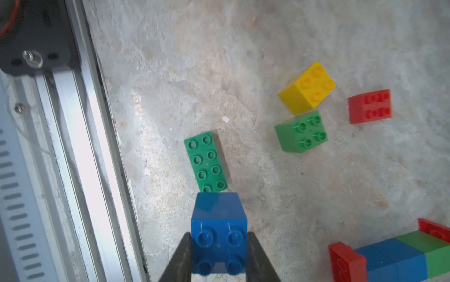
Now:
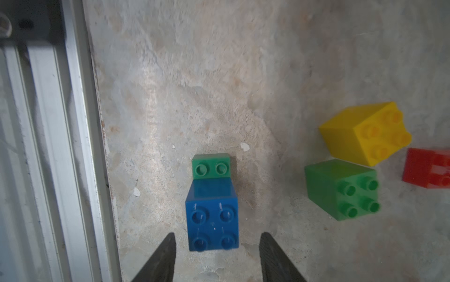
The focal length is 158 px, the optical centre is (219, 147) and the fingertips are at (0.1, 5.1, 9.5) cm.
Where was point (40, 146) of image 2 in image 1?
[66, 147]
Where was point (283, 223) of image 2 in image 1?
[267, 176]
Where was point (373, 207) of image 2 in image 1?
[322, 136]
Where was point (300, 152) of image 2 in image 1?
[268, 116]
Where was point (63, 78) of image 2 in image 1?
[81, 92]
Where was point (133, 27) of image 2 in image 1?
[129, 47]
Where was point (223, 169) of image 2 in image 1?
[208, 139]
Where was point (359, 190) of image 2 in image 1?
[309, 126]
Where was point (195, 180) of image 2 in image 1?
[189, 153]
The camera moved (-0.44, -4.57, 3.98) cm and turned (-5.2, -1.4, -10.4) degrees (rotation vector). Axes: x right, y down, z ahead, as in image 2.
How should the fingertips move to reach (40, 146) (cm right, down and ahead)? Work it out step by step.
Match in image 1: (66, 147)
Lens distortion: small
Corrected for the turn = (66, 147) rotated by (5.2, 1.4, 10.4) degrees = (75, 106)
Disparity in y = 106 - 146 = -40 px
Pixels from centre = 106 - 147 = -41 px
Depth = (focal length * move down - pixels from centre * move ahead) / disparity = (158 * (-4.57) - (-41) * 3.98) / (-40) = (-722.06 - (-163.18)) / (-40) = -558.88 / (-40) = 14.0 cm
Right of the camera = (x - centre x) * depth / focal length = (40 - 219) * 14.0 / 158 = -15.9 cm
Down from the camera = (y - centre y) * depth / focal length = (146 - 147) * 14.0 / 158 = -0.1 cm
From the fingertips = (right, down, depth) - fingertips = (-15.9, -0.1, 14.0) - (0.1, 5.1, 9.5) = (-16.0, -5.2, 4.5) cm
Would closing now pinch that exact spot? no
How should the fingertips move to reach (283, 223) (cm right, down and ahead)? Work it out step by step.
Match in image 1: (267, 176)
Lens distortion: small
Corrected for the turn = (267, 176) rotated by (5.2, 1.4, 10.4) degrees = (266, 170)
Disparity in y = 170 - 223 = -53 px
Pixels from centre = 170 - 147 = 23 px
Depth = (focal length * move down - pixels from centre * move ahead) / disparity = (158 * (-4.57) - 23 * 3.98) / (-53) = (-722.06 - 91.54) / (-53) = -813.6 / (-53) = 15.4 cm
Right of the camera: about 6.2 cm
Down from the camera: about 7.0 cm
From the fingertips = (right, down, depth) - fingertips = (6.2, 7.0, 15.4) - (0.1, 5.1, 9.5) = (6.1, 1.9, 5.9) cm
Would closing now pinch that exact spot? no
